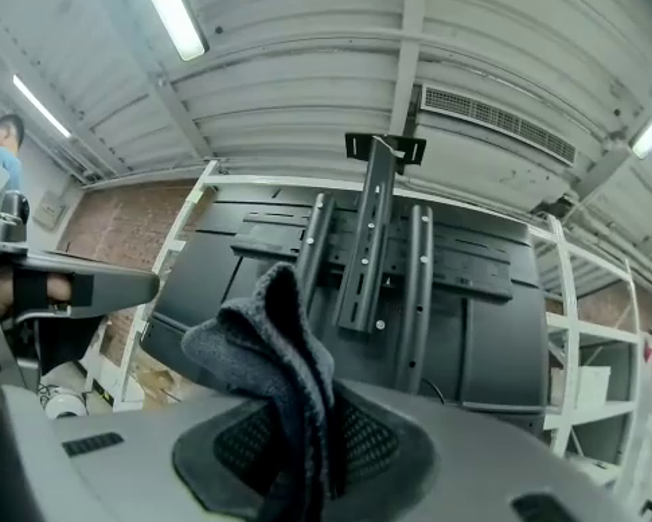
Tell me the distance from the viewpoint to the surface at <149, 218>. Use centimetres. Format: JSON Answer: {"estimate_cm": 186.4}
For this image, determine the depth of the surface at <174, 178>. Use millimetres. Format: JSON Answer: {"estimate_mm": 2041}
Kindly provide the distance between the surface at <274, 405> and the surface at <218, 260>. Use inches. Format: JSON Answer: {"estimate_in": 22.4}
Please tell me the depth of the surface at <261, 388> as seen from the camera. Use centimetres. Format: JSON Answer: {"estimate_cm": 7.1}
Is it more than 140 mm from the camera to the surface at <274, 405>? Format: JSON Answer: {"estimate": false}
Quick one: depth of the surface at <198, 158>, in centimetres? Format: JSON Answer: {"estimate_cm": 195.7}
